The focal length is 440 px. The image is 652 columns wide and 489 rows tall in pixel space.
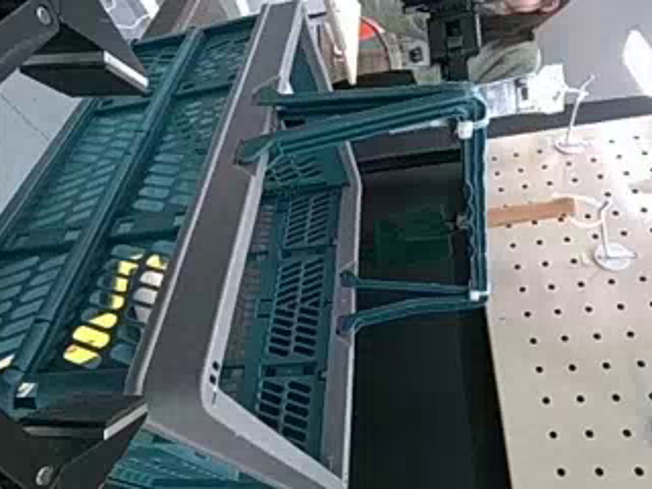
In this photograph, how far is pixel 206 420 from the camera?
0.481ft

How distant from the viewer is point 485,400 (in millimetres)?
416

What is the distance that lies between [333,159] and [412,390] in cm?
24.4

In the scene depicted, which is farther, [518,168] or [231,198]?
[518,168]

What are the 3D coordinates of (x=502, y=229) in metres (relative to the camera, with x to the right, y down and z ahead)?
(0.207, -0.018, 0.505)

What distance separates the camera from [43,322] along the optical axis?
17.8 cm

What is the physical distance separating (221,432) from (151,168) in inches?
5.84

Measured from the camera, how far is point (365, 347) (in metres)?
0.491

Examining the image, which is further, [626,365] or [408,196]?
[408,196]

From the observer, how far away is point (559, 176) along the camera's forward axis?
0.527 meters

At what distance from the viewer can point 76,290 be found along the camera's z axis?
7.52 inches

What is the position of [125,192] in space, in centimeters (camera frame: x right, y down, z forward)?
(-9.9, -2.6, 22.5)

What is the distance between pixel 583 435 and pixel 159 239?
1.217 ft

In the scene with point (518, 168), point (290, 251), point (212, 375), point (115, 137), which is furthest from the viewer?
point (518, 168)

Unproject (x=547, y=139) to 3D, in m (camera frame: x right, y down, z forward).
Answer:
(0.294, -0.140, 0.567)

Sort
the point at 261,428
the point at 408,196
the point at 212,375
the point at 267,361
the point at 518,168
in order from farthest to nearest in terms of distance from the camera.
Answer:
the point at 408,196
the point at 518,168
the point at 267,361
the point at 261,428
the point at 212,375

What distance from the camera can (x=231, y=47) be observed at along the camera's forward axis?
0.305 m

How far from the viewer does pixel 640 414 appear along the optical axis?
0.356 meters

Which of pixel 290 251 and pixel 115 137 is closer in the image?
pixel 115 137

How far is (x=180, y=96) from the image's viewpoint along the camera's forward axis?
27.7cm

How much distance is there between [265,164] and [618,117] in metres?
0.611

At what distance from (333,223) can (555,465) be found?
0.281 metres

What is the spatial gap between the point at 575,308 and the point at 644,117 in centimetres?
30.6
